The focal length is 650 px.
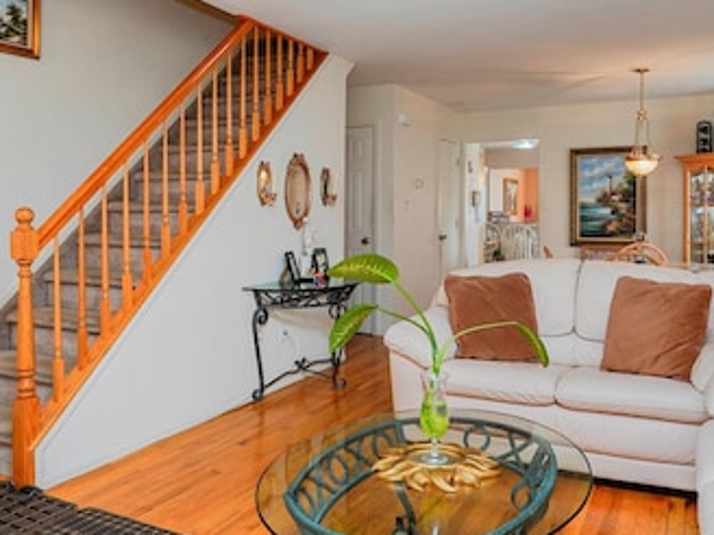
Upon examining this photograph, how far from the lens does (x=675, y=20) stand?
3.75 metres

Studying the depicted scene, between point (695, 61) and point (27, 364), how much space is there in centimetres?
484

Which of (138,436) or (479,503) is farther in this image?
(138,436)

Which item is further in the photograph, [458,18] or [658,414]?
[458,18]

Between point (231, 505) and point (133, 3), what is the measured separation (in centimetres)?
337

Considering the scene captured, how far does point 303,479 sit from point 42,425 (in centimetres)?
147

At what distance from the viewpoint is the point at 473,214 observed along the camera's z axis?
856cm

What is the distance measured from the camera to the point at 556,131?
6.89 metres

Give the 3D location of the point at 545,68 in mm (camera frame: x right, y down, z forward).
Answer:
(1509, -1602, 5068)

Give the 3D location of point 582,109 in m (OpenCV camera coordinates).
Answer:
(2.39, -1.68, 6.74)

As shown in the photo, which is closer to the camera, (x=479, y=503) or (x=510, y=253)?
(x=479, y=503)

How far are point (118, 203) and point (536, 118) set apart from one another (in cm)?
461

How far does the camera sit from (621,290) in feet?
10.3

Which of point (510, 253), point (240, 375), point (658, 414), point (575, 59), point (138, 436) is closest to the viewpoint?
point (658, 414)

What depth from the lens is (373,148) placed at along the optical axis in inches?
236

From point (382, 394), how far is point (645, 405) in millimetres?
1878

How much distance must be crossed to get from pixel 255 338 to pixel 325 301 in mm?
582

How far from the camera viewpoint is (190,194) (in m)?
4.08

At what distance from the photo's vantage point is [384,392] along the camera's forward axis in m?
4.27

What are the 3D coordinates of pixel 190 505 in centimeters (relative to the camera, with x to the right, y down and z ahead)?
(-66, 94, 266)

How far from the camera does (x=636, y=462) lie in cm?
270

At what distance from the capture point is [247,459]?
3.14 meters

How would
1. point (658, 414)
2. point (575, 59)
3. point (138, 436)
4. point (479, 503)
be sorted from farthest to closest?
1. point (575, 59)
2. point (138, 436)
3. point (658, 414)
4. point (479, 503)
